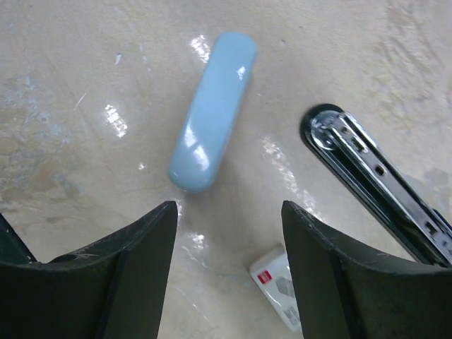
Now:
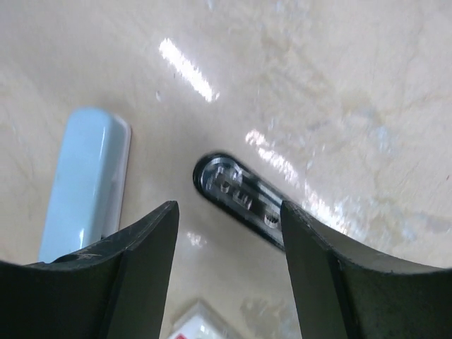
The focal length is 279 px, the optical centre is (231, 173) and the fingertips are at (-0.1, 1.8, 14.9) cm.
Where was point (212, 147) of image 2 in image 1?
[323, 98]
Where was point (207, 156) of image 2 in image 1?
[317, 106]
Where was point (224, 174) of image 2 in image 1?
[334, 125]
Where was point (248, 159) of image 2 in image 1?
[354, 116]
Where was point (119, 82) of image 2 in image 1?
[247, 22]
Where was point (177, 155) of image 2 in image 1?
[289, 100]
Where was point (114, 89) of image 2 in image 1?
[242, 29]
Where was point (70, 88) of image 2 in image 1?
[201, 20]
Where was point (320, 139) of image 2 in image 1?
[423, 111]
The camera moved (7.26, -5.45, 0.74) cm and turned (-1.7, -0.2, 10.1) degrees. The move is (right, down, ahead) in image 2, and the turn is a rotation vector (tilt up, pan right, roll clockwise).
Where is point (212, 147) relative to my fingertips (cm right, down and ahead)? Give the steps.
Match in image 1: (323, 98)
Lens distortion: small
Without the rotation = (323, 98) rotated by (1.7, 0.2, -10.1) degrees = (309, 74)
Parallax in x = 309 − 212 = 97 px
Pixels from centre = 309 − 231 = 78 px
Depth = (focal length × move right − pixels from centre × move ahead) / parallax = (279 × 7.26 − 78 × 0.74) / 97 = (2025.54 − 57.72) / 97 = 1967.82 / 97 = 20.3 cm
Right of the camera = (x − centre x) × depth / focal length = (212 − 231) × 20.3 / 279 = -1.4 cm
Down from the camera = (y − centre y) × depth / focal length = (147 − 173) × 20.3 / 279 = -1.9 cm
From the fingertips = (right, down, depth) − fingertips = (-1.4, -1.9, 20.3) − (-0.1, 1.8, 14.9) = (-1.3, -3.7, 5.4) cm
Between the fingers? no
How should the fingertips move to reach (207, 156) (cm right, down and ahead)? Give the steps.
Match in image 1: (317, 106)
Lens distortion: small
Without the rotation = (317, 106) rotated by (1.7, 0.2, -10.1) degrees = (305, 83)
Parallax in x = 305 − 207 = 98 px
Pixels from centre = 305 − 231 = 74 px
Depth = (focal length × move right − pixels from centre × move ahead) / parallax = (279 × 7.26 − 74 × 0.74) / 98 = (2025.54 − 54.76) / 98 = 1970.78 / 98 = 20.1 cm
Right of the camera = (x − centre x) × depth / focal length = (207 − 231) × 20.1 / 279 = -1.7 cm
Down from the camera = (y − centre y) × depth / focal length = (156 − 173) × 20.1 / 279 = -1.2 cm
From the fingertips = (right, down, depth) − fingertips = (-1.7, -1.2, 20.1) − (-0.1, 1.8, 14.9) = (-1.6, -3.0, 5.2) cm
Between the fingers? no
